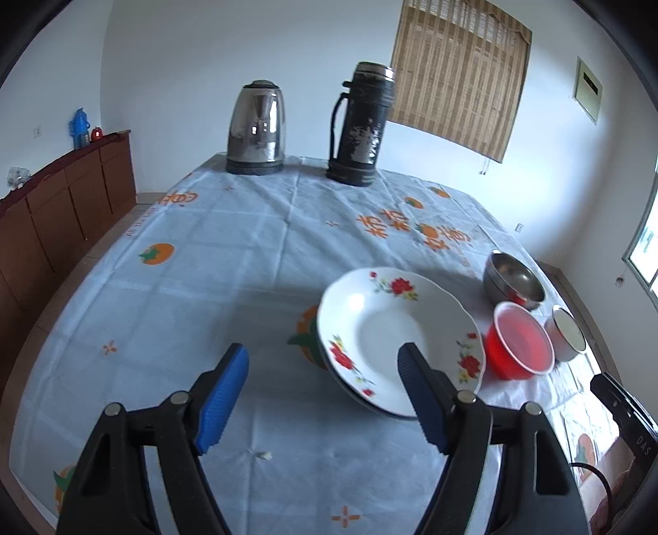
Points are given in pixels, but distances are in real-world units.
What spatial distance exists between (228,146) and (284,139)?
0.502 feet

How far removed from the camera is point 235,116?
0.498 metres

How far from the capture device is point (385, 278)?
0.941 ft

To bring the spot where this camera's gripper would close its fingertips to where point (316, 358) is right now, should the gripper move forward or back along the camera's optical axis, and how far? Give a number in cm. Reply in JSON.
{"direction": "forward", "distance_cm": 10.8}

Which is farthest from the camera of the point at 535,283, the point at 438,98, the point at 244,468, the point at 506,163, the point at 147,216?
the point at 506,163

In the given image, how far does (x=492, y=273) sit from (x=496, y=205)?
2.246m

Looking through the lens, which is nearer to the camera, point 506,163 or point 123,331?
point 123,331

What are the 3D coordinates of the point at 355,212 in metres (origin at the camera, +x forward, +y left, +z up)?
(0.486, -0.069, 0.138)

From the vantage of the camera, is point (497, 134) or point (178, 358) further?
point (497, 134)

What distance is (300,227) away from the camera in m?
0.412

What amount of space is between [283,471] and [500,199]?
2615 mm

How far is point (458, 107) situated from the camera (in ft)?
4.606

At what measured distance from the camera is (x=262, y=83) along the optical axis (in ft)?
1.496

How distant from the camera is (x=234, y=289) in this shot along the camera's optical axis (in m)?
0.287

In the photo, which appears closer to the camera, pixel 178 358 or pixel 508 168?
pixel 178 358

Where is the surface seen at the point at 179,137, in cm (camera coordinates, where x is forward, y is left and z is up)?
(160.0, 118.8, 120.0)

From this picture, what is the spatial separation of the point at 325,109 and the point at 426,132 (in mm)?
802

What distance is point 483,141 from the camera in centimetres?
154.8

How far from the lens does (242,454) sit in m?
0.158

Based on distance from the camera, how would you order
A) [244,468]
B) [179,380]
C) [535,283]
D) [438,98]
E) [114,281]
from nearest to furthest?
[244,468] < [179,380] < [114,281] < [535,283] < [438,98]

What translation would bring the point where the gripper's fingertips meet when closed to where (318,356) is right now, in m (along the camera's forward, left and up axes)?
(0.111, 0.003, -0.039)

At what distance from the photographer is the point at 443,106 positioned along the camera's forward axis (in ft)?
4.690

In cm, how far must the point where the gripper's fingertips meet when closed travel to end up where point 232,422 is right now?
12.0

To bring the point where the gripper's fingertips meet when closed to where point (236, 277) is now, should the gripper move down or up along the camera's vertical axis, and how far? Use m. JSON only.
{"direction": "up", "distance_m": 0.040}

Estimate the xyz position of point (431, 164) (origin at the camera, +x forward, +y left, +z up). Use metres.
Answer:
(1.755, -0.899, 0.956)

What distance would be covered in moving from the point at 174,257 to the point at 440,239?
48.4 centimetres

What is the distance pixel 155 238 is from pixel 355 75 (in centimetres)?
55.5
